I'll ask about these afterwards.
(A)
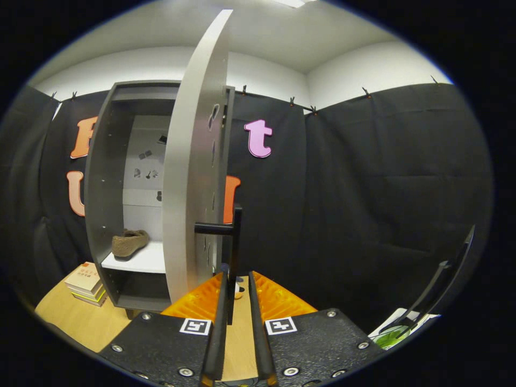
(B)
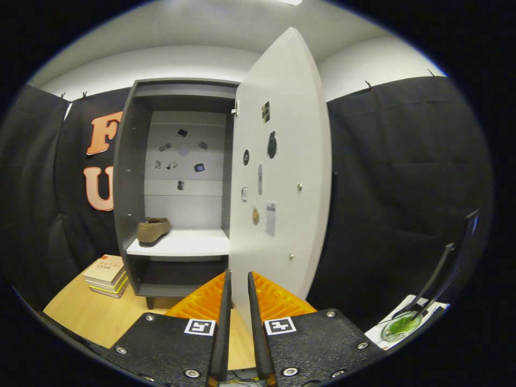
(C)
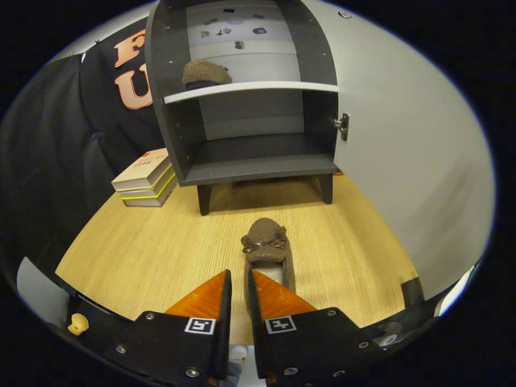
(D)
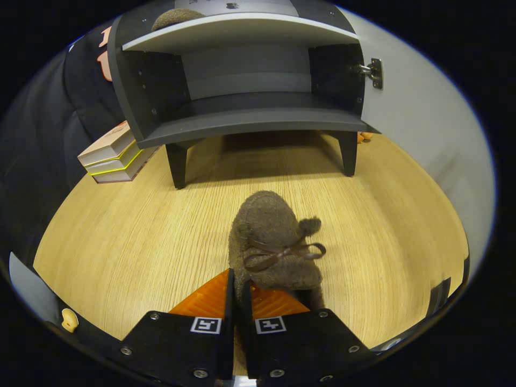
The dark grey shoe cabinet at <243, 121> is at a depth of twenty centimetres.
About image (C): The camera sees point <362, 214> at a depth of thirty-six centimetres.
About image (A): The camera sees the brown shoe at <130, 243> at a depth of thirty-nine centimetres.
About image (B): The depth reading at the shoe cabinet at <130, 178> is forty-four centimetres.
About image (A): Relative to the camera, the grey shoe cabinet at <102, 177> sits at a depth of thirty-five centimetres.
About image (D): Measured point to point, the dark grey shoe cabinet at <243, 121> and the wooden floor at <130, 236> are twenty-five centimetres apart.
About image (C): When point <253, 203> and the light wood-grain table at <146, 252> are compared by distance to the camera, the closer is the light wood-grain table at <146, 252>.
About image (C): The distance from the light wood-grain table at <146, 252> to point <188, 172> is twenty-two centimetres.
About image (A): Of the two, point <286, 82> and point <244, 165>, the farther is point <286, 82>.
